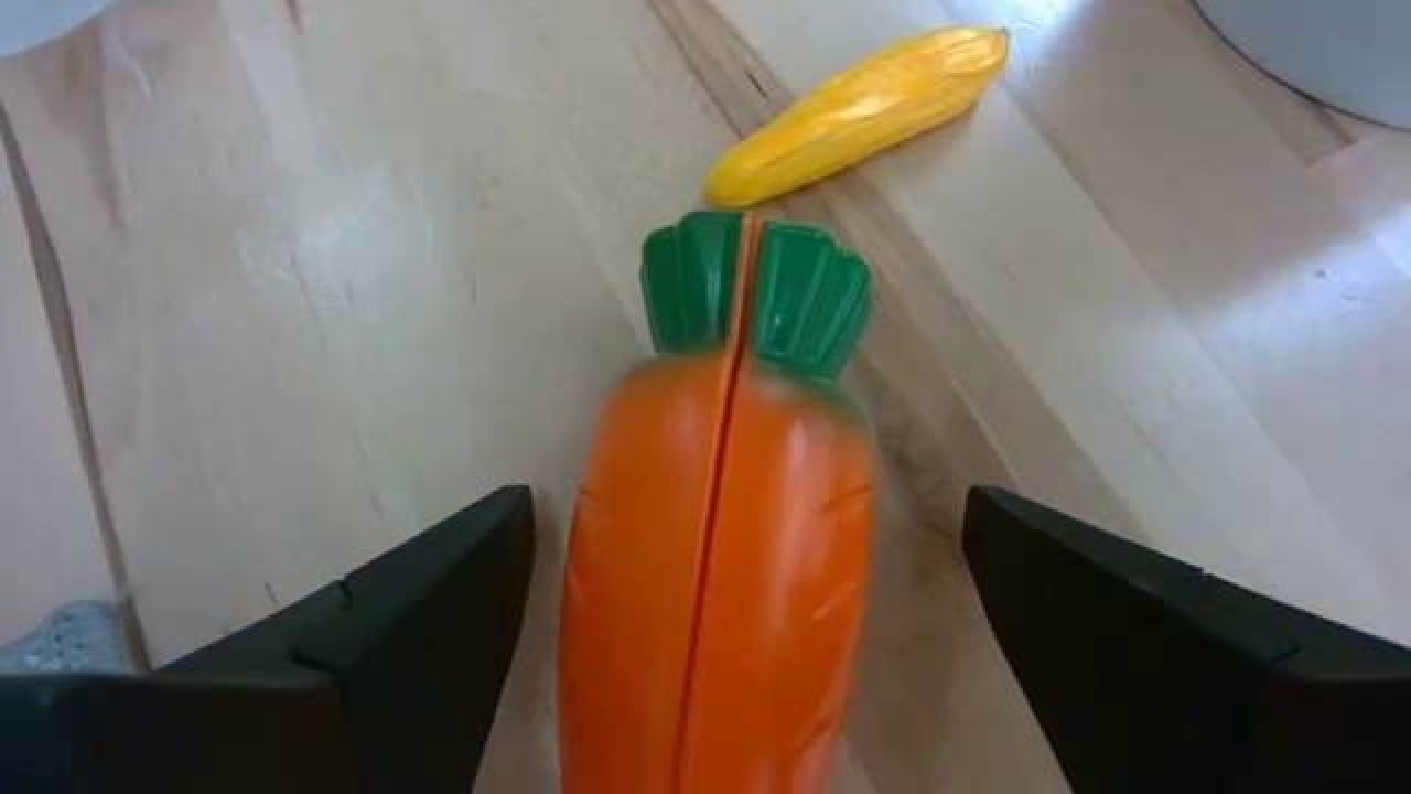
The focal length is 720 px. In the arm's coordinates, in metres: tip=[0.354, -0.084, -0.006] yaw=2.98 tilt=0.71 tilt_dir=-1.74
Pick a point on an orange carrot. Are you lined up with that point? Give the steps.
Orange carrot: at (717, 585)
Going straight down, the gripper lands at: (772, 515)
Offset right in the picture ≈ -0.009 m
Offset up in the picture ≈ -0.013 m
Picture right, in the arm's axes = (cos(yaw), sin(yaw)) = (cos(2.98), sin(2.98)) = (-0.987, 0.161)
Picture up, in the arm's axes = (-sin(yaw), cos(yaw)) = (-0.161, -0.987)
Move = offset right * picture right + offset up * picture up = -0.009 * (-0.987, 0.161) + (-0.013) * (-0.161, -0.987) = (0.011, 0.011) m
Goal = tip + move = (0.354, -0.084) + (0.011, 0.011) = (0.365, -0.073) m
Length of the move = sqrt(0.011^2 + 0.011^2) = 0.016 m
Lined up (within 0.02 m)? 0.016 < 0.02, so yes
